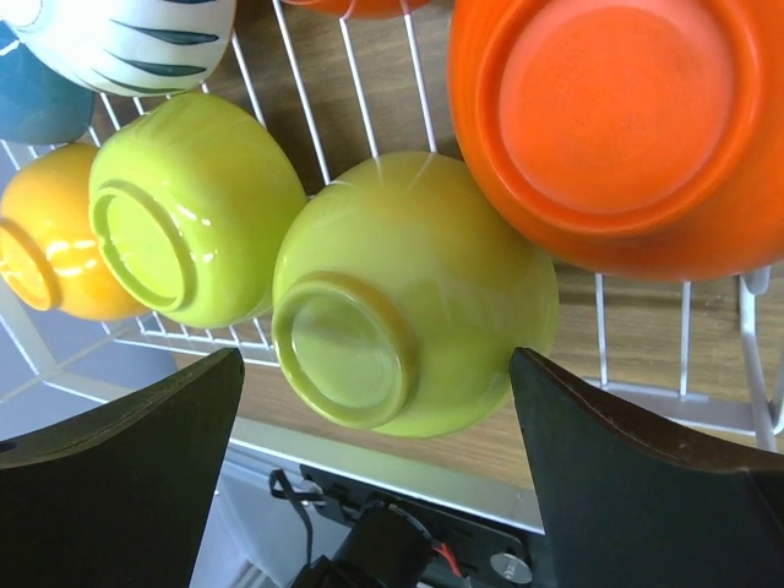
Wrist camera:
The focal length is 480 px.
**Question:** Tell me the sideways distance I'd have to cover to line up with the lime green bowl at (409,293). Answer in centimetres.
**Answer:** My estimate is 1.1 centimetres to the right.

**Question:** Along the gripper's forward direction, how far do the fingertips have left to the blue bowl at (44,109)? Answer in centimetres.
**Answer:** The blue bowl at (44,109): 13.7 centimetres.

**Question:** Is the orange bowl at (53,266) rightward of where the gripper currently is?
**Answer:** No

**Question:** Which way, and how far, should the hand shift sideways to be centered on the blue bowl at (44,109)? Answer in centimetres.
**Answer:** 16.4 centimetres to the left, roughly.

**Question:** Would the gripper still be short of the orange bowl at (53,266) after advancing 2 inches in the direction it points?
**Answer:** Yes

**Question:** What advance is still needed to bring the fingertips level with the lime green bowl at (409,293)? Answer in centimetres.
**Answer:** That'd be 1.1 centimetres.

